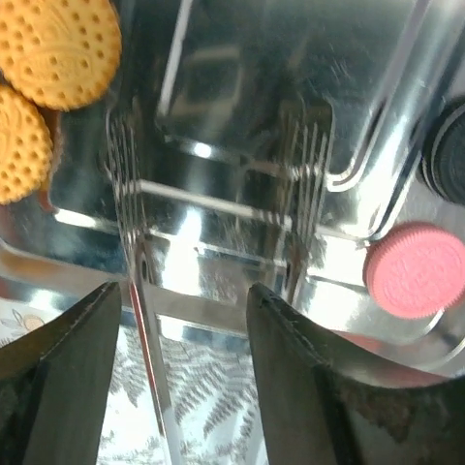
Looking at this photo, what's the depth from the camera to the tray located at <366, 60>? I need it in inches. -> 6 in
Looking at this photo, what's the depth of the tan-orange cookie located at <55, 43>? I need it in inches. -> 6 in
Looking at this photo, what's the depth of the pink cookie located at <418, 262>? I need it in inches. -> 7 in
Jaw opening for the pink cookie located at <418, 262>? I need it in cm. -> 4 cm
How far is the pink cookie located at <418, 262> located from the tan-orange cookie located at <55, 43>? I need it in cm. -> 17 cm
